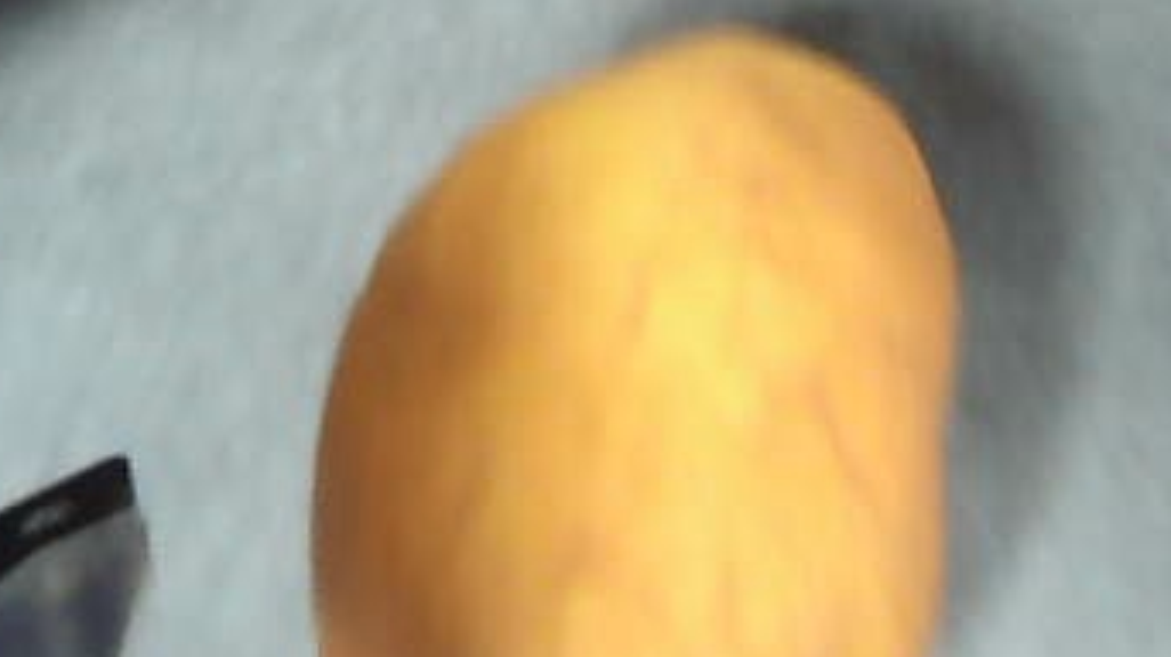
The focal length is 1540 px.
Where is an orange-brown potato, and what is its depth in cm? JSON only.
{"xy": [628, 521], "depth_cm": 12.3}
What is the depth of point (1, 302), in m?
0.197
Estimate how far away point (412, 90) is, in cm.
19.1
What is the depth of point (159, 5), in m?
0.195
